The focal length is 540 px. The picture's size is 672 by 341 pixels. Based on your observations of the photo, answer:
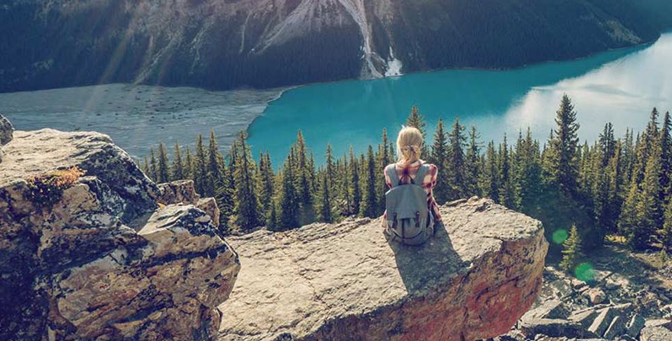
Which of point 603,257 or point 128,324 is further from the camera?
point 603,257

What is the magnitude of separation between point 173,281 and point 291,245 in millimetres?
5350

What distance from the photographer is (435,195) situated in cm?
5848

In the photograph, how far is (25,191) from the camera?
30.5 feet

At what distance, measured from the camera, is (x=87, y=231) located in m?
9.42

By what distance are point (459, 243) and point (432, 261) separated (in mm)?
974

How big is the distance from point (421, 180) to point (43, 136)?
8.43 metres

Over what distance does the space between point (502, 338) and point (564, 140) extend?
123 feet

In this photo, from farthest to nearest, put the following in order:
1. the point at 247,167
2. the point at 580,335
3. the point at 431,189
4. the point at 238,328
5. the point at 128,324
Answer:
the point at 247,167 > the point at 580,335 > the point at 431,189 > the point at 238,328 > the point at 128,324

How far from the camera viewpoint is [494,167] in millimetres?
58804

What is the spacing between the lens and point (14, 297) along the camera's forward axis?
892 centimetres

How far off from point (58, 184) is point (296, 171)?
59.4 m

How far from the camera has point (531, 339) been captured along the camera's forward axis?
85.0 feet

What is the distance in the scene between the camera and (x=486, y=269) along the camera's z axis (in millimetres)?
12250

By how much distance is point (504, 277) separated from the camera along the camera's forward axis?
41.4 ft

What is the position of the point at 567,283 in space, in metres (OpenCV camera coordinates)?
(17.11, 8.36, 38.21)

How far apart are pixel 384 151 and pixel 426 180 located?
50.7m

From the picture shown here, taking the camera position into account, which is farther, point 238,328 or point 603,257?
point 603,257

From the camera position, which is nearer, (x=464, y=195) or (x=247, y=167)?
(x=464, y=195)

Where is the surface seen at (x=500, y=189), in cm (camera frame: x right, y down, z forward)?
(1789, 202, 5698)

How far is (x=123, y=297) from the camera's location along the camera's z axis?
9.28 m

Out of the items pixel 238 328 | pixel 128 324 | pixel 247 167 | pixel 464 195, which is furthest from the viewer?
pixel 247 167

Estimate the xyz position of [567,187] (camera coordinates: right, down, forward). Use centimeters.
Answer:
(2534, 180, 5676)
